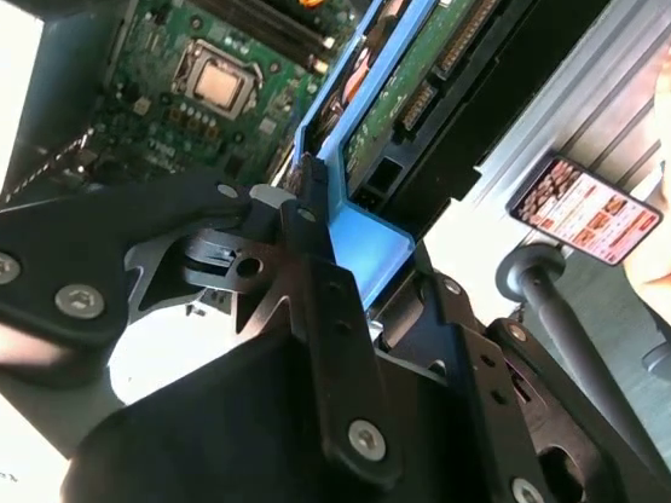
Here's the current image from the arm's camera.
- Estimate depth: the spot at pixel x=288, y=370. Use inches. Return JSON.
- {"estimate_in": 3.0}
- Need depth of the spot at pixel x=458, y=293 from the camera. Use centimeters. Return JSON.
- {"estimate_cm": 12.5}
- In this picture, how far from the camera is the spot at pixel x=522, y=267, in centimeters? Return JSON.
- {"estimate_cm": 55.4}
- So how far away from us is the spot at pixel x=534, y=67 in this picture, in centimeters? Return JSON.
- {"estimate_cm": 10.9}
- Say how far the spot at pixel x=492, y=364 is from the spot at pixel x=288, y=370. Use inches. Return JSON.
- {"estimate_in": 1.7}
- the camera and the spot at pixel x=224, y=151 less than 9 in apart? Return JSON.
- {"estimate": false}
